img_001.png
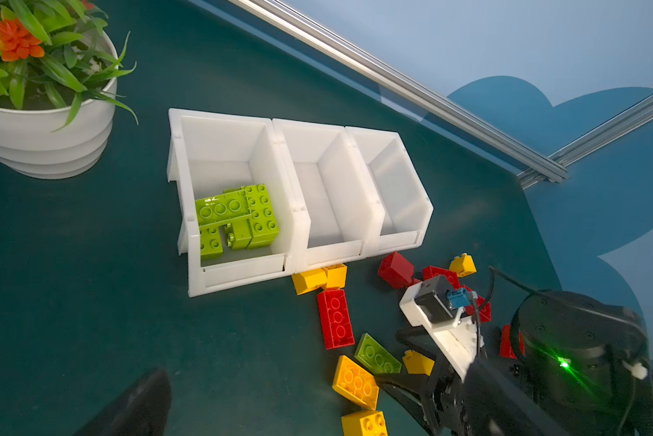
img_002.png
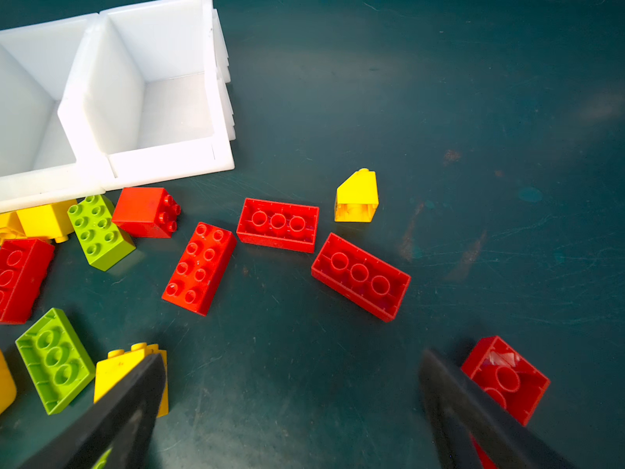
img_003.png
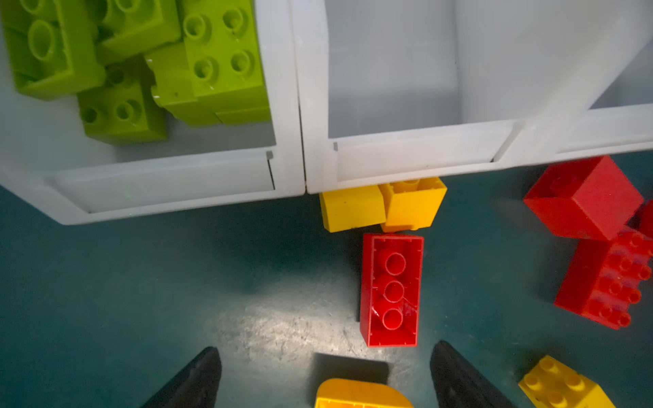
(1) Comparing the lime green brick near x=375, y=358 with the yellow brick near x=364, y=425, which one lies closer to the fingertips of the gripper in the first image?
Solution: yellow brick
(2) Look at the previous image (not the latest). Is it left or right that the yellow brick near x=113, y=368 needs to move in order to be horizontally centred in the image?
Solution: right
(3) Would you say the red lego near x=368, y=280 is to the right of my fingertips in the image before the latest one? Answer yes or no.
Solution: yes
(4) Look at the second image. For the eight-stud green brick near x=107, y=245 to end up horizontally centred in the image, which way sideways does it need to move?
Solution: right
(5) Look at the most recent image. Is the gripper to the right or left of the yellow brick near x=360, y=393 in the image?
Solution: left
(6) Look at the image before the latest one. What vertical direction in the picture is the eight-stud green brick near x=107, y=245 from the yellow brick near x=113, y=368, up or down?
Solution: up
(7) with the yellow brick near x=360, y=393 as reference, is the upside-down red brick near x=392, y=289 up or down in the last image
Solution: up
